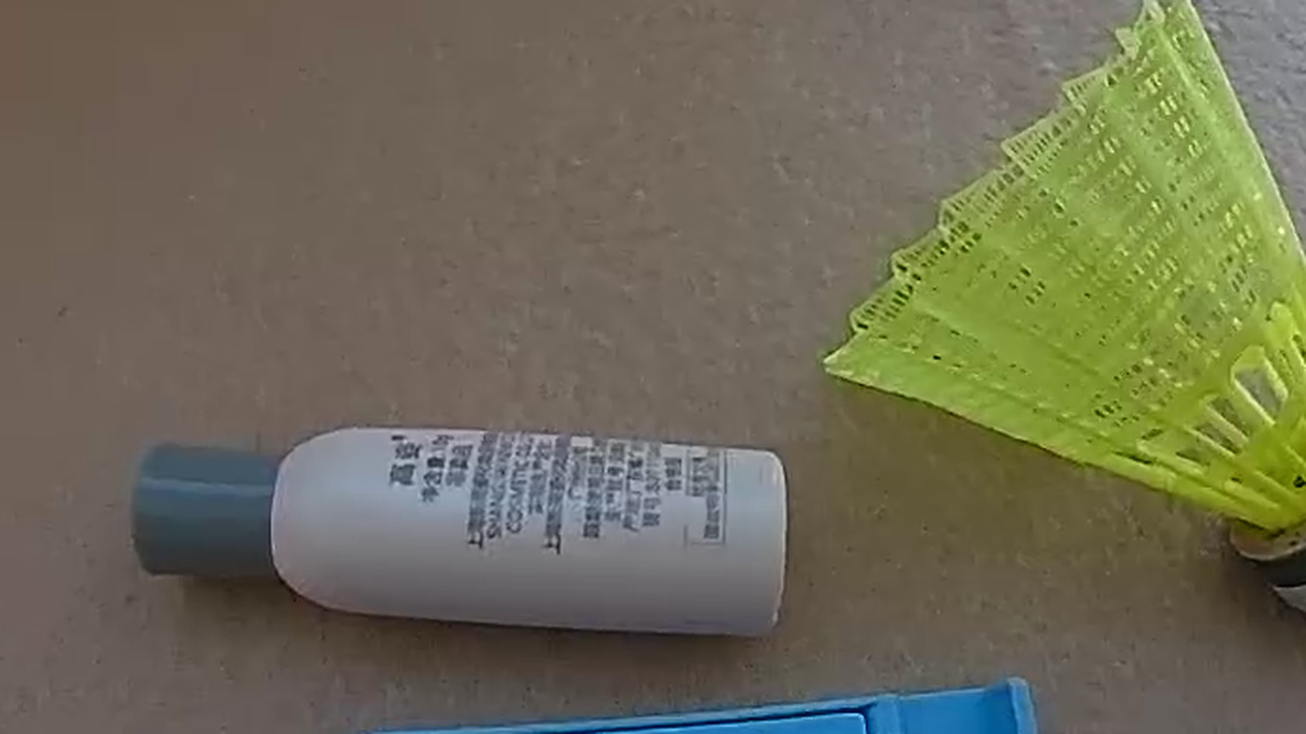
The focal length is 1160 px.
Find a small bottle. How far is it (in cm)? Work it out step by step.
Location: (529, 529)
Edge pixels: (453, 619), (464, 429)
Size in pixels = √((464 - 453)² + (619 - 429)²) = 190 px
True size ≈ 2.0 cm
Distance = focal length × true size / size in pixels = 1160 × 2.0 / 190 = 12.2 cm
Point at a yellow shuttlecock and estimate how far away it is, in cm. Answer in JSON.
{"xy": [1116, 302], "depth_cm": 11.0}
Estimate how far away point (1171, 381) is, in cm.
11.5
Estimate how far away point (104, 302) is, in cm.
14.3
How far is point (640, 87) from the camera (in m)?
0.164
